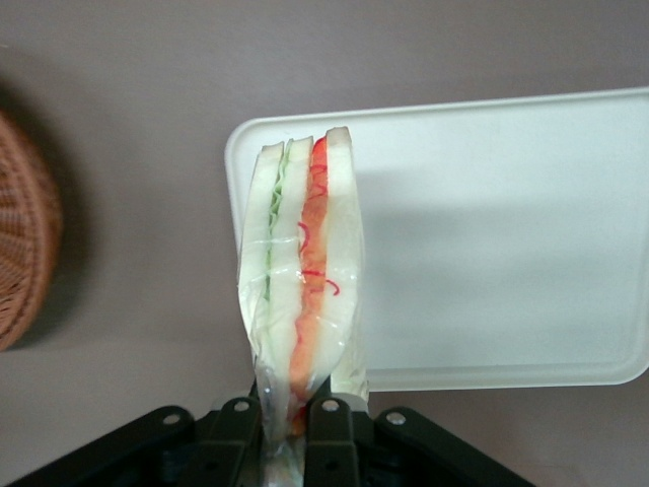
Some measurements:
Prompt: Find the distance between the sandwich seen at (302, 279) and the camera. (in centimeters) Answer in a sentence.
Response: It's about 14.4 cm away.

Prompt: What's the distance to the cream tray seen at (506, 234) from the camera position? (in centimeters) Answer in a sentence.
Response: That's 35.1 cm.

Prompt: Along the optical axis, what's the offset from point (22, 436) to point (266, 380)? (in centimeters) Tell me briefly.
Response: Estimated -31.7 cm.

